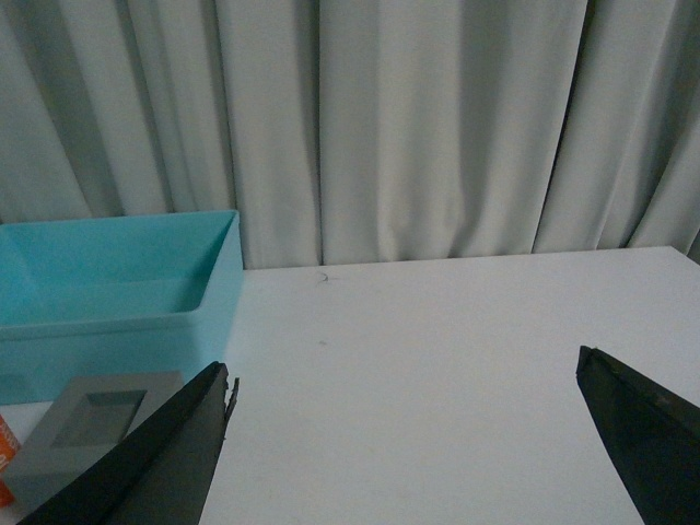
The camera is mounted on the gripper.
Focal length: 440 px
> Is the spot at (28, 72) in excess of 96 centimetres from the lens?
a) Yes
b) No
b)
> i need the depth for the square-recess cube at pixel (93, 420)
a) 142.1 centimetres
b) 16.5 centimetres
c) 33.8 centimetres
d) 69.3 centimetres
c)
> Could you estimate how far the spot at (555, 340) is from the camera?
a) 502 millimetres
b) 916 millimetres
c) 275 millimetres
a)
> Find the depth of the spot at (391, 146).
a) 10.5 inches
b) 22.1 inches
b)
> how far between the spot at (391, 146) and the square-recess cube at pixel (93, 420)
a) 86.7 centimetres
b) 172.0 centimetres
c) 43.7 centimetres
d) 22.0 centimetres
c)
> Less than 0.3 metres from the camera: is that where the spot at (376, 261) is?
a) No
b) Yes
a)
